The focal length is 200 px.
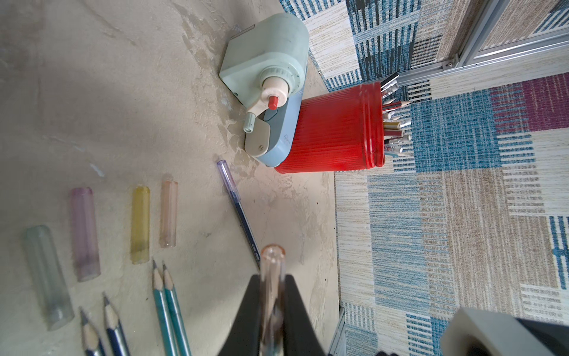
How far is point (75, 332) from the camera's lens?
105 mm

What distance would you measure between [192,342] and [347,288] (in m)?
0.660

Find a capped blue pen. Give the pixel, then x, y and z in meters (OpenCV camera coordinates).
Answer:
(239, 212), at (-0.041, 0.041, 0.223)

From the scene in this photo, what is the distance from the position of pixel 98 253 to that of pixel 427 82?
85.5 centimetres

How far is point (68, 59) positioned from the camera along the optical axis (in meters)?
0.110

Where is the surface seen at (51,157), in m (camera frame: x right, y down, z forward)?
(-0.115, -0.007, 0.102)

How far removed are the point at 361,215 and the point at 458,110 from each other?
0.414 meters

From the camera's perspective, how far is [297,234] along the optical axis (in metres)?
0.370

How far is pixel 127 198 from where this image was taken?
131mm

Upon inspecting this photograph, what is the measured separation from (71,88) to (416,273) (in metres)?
0.805

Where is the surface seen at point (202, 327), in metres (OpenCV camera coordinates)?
(-0.063, 0.126, 0.174)

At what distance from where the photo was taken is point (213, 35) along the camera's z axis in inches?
8.38

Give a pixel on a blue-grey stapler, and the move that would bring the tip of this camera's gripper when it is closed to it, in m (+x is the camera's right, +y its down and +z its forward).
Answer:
[286,135], offset (0.012, -0.092, 0.140)

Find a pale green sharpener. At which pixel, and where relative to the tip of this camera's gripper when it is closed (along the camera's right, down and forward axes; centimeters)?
[268, 62], offset (-0.6, -14.6, 8.8)

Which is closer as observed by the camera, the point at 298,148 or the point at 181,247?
the point at 181,247

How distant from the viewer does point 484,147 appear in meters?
0.560

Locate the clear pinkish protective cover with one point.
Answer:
[272,262]

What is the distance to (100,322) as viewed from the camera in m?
0.114

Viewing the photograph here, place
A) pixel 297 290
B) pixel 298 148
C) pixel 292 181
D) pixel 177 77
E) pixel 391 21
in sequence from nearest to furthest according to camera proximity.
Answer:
pixel 297 290
pixel 177 77
pixel 298 148
pixel 292 181
pixel 391 21

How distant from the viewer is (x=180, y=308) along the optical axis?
15.7cm

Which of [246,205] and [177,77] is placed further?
[246,205]
